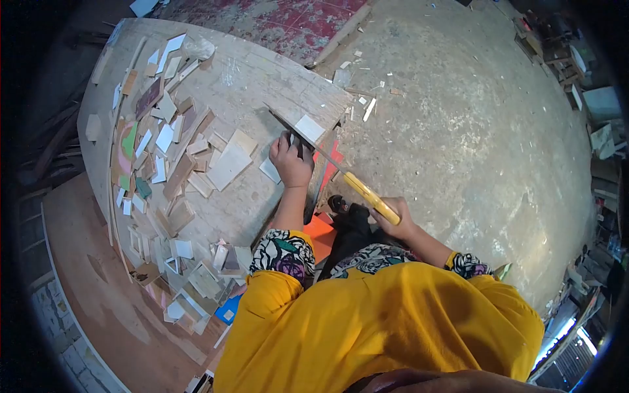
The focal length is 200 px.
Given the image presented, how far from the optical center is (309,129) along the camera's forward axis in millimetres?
460

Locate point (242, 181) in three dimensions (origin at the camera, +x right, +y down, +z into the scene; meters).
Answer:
(-0.222, -0.060, 0.506)

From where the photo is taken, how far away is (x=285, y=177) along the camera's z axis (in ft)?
1.47

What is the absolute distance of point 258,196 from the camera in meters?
0.51

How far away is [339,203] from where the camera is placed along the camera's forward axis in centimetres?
121.1

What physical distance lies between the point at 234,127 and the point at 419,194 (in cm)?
108.6

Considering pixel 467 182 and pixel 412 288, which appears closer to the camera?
pixel 412 288

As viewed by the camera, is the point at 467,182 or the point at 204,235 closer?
the point at 204,235

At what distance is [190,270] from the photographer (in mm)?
576

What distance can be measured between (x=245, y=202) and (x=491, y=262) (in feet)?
5.98

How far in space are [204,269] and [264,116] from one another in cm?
49.7

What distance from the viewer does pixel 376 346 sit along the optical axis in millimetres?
167

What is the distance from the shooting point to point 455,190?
113.3 cm

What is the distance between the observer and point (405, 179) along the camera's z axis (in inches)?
45.56

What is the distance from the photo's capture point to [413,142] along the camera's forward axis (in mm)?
1096

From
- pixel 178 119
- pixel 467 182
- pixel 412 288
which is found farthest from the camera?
pixel 467 182

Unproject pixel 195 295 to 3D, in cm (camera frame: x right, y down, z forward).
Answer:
(-46.4, 33.1, 55.5)

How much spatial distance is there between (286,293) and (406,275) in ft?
0.61

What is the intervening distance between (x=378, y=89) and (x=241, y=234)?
1086mm

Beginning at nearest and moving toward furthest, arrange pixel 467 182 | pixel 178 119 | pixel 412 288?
pixel 412 288 → pixel 178 119 → pixel 467 182

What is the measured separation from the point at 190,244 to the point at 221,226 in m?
0.17

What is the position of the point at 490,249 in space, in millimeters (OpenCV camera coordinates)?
(1318, 365, 1175)

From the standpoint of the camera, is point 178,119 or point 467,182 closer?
point 178,119
